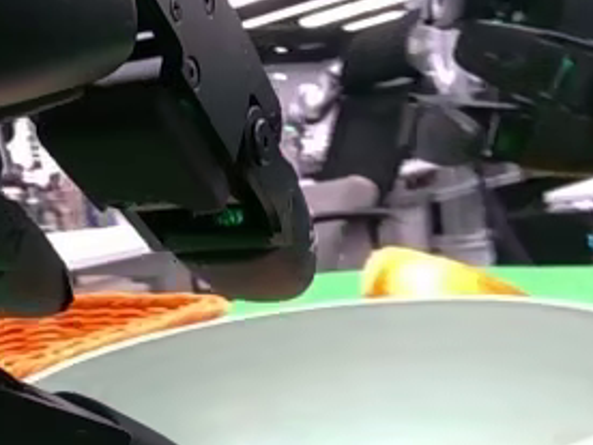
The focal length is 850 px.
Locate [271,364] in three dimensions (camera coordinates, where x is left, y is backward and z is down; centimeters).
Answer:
(1.0, -33.7, 5.7)

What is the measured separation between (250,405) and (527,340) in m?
0.11

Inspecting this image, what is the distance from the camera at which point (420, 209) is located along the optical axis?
2857mm

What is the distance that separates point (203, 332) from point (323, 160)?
2127 millimetres

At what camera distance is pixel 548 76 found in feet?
1.40

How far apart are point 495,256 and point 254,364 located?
8.509 feet

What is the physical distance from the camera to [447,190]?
9.035ft

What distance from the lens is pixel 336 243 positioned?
209.6cm

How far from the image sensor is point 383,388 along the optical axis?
33.3cm

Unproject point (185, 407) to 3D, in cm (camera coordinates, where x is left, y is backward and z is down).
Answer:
(4.3, -32.0, 7.2)

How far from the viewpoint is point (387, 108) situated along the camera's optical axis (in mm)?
2324

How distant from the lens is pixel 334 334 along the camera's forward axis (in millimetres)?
340

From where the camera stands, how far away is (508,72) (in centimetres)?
43.6

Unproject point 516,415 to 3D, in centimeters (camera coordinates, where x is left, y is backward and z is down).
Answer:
(-7.5, -29.9, 6.7)

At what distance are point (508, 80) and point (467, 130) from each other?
3.0 cm

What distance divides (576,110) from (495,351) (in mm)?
161

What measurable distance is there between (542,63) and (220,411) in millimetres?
229

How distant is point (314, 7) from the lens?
602.7cm
